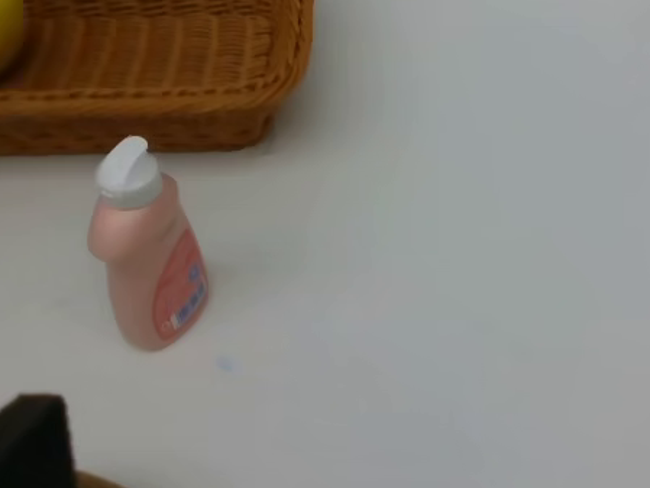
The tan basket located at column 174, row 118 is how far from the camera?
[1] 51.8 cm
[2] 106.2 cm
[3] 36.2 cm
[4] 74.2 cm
[1]
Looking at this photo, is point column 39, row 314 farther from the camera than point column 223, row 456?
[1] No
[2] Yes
[2]
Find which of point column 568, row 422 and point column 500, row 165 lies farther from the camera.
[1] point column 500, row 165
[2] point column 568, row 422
[1]
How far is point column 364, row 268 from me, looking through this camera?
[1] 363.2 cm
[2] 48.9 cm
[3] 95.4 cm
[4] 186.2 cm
[2]
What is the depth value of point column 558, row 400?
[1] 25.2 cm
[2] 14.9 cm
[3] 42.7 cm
[3]
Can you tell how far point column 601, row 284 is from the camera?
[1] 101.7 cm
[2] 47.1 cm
[2]
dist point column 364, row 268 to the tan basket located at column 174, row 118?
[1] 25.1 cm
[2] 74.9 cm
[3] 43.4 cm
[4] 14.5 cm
[4]
